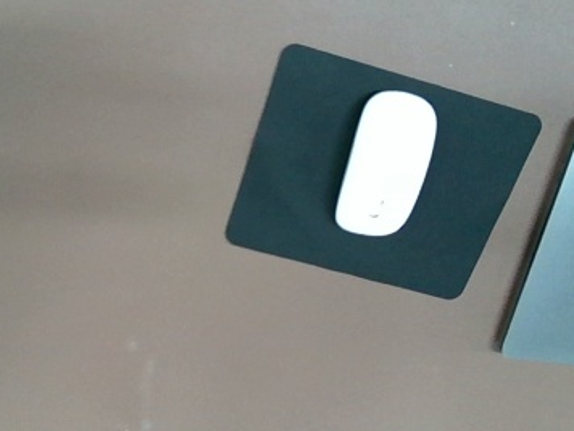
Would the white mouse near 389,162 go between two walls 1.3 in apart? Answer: No.
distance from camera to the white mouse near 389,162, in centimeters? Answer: 46.0 cm.
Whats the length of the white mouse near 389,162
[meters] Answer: 0.110 m.
